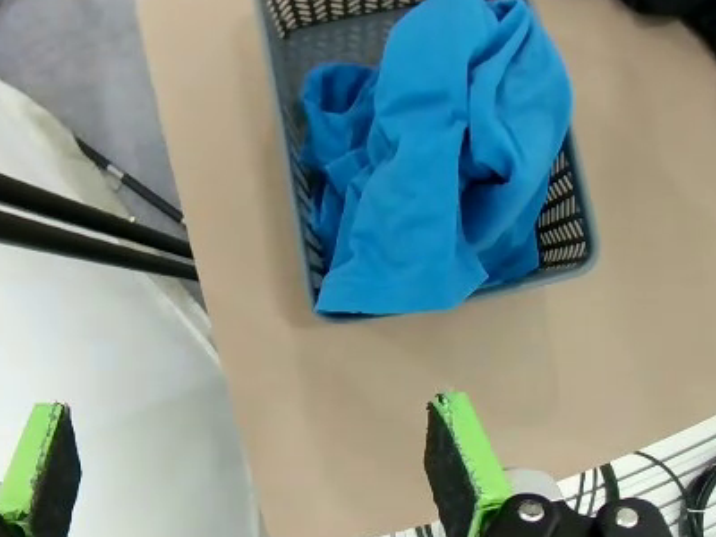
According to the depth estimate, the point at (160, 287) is 57.5 inches from the camera.
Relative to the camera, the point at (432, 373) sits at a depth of 23.3 inches.
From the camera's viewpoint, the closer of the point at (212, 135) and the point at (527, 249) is the point at (527, 249).
